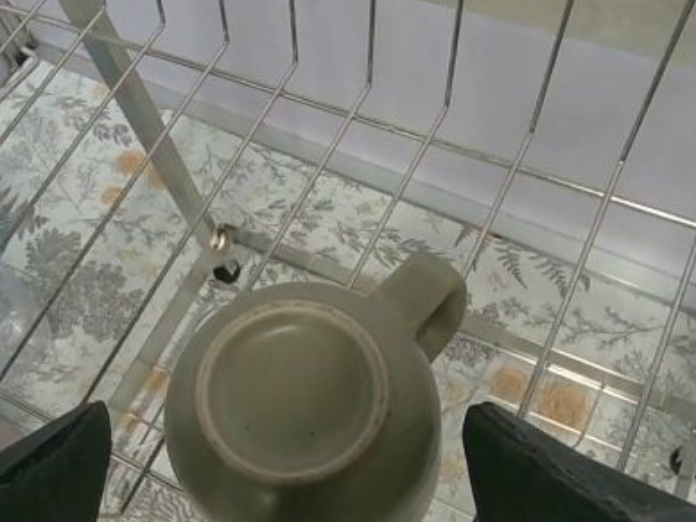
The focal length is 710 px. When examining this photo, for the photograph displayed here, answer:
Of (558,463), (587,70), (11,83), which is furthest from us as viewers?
(11,83)

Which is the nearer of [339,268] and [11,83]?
[339,268]

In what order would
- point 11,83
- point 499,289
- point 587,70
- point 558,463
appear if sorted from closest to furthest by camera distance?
point 558,463 → point 587,70 → point 499,289 → point 11,83

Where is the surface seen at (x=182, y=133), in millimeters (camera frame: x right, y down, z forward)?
(-161, -123, 682)

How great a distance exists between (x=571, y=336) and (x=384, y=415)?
0.450 meters

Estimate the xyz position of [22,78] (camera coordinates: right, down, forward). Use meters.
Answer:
(-0.344, -0.193, 0.732)

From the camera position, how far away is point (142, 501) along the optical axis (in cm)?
51.4

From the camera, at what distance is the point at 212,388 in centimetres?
14.4

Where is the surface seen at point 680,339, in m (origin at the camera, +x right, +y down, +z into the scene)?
(0.253, 0.061, 0.551)

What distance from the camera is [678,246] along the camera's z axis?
0.562 metres

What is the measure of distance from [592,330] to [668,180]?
124 mm

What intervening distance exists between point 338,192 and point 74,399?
0.288 m

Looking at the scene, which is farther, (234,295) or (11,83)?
(11,83)

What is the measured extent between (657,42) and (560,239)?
380mm

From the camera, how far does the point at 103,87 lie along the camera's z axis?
72.0 cm

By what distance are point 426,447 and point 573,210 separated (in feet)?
1.565

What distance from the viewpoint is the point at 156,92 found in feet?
2.322

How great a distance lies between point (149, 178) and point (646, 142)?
0.420 m

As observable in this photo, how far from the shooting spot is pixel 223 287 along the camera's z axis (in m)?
0.598

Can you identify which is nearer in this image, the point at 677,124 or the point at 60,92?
the point at 677,124

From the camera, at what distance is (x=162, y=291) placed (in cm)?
60.0

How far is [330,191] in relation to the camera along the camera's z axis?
0.638m

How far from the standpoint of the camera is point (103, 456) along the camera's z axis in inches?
5.28
